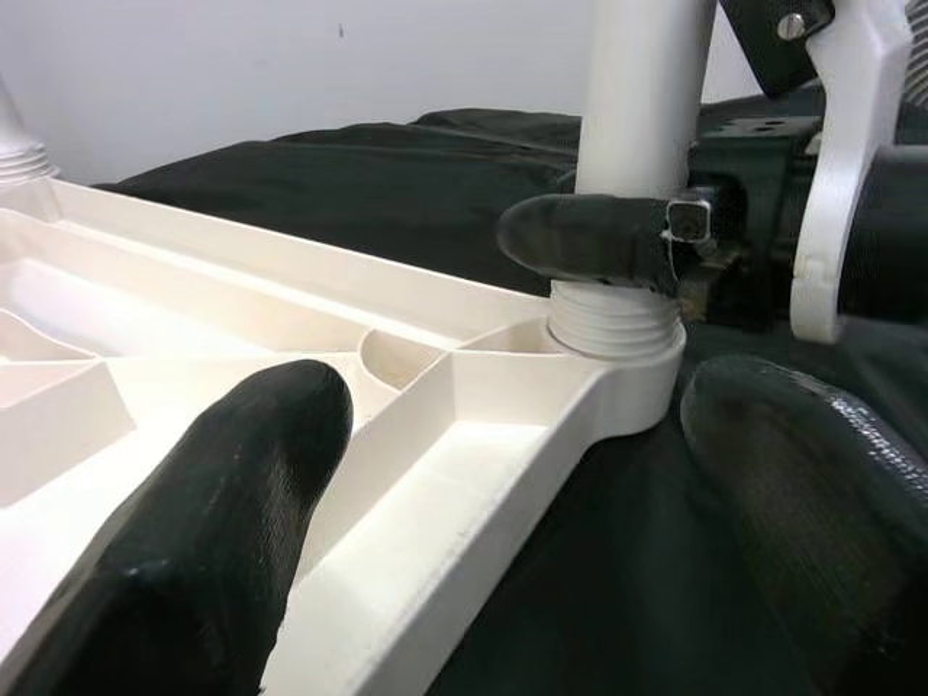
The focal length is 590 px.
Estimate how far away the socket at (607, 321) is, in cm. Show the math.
Physical size ≈ 4.9 cm
Opposite edges: (549, 313), (679, 331)
Size in pixels = √((679 - 549)² + (331 - 313)²) = 131 px
Depth = focal length × physical size / size in pixels = 590 × 4.9 / 131 = 22.1 cm
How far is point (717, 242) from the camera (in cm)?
16.0
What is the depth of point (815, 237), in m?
0.146
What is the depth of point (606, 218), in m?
0.179
